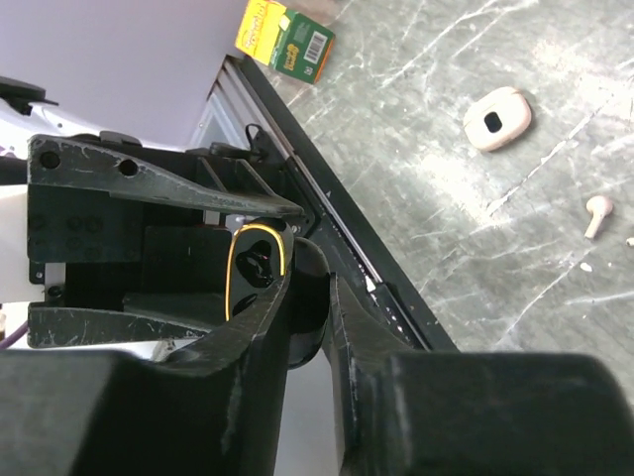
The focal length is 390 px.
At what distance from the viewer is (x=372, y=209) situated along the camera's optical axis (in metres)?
0.453

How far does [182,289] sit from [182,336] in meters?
0.045

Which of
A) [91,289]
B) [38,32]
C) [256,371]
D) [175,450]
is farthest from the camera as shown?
[38,32]

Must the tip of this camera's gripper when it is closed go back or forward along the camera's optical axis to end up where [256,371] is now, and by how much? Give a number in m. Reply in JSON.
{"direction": "back", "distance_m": 0.069}

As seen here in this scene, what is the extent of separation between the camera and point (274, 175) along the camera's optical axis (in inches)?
21.50

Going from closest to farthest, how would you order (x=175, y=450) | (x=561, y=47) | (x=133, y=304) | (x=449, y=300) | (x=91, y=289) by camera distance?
(x=175, y=450) → (x=133, y=304) → (x=91, y=289) → (x=561, y=47) → (x=449, y=300)

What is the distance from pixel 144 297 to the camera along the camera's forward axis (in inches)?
7.86

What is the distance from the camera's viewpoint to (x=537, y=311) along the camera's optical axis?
322mm

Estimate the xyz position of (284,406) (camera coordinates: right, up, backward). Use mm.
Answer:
(-56, -241, -551)

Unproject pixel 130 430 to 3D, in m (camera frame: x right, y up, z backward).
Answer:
(-0.019, -0.019, -0.037)

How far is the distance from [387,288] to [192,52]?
1.736ft

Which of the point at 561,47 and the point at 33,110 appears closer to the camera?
the point at 561,47

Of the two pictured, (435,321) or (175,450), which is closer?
(175,450)

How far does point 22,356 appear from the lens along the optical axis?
0.112ft

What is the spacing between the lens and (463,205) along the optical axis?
0.373m

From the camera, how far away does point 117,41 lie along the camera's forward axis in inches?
23.52

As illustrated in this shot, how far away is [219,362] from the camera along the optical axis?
0.225 ft

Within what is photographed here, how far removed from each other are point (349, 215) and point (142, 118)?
476 millimetres

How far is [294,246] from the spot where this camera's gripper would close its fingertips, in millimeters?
16

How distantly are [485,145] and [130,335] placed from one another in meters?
0.309

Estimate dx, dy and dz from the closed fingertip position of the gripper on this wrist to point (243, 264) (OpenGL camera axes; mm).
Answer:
(-26, 7, -4)

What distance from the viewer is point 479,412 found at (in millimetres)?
31

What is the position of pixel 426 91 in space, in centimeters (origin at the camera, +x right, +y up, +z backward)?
(10.7, 15.1, -40.6)

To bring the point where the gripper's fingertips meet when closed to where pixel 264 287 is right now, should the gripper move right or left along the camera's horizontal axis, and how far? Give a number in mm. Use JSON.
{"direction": "left", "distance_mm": 18}

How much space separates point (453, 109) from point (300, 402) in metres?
0.411

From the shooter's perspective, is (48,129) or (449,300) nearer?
(449,300)

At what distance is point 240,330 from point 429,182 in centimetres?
34.4
